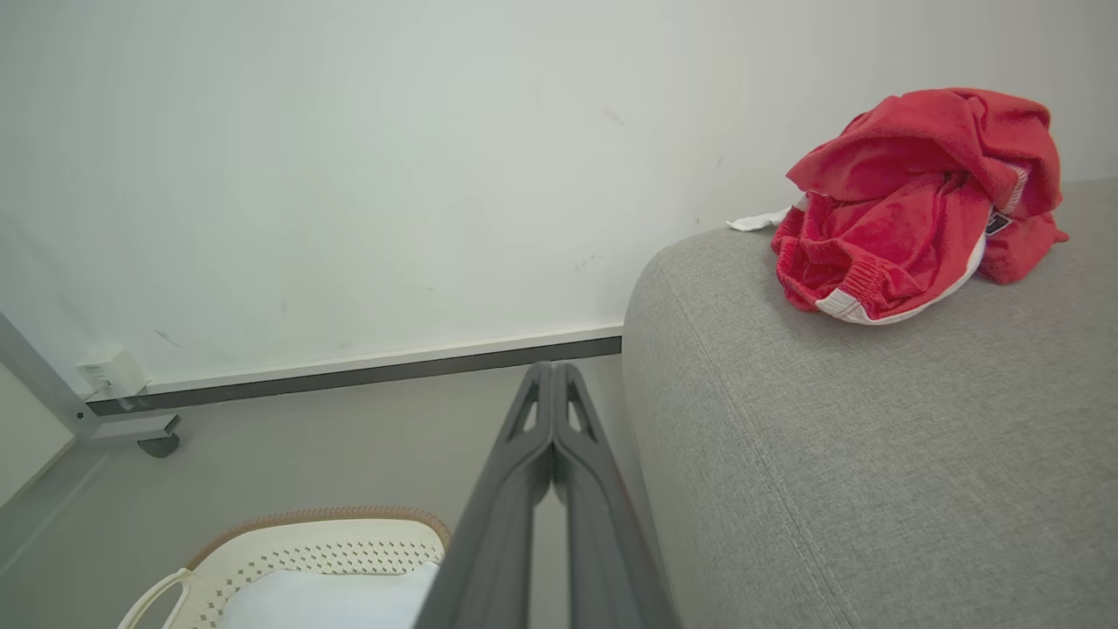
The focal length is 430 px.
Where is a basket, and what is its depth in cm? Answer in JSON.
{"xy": [347, 540], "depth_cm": 48.2}
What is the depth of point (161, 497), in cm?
71.5
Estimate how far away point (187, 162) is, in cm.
63.8
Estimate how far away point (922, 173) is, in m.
0.285
